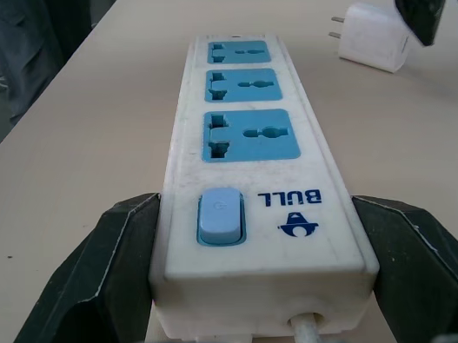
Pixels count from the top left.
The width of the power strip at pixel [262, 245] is five centimetres.
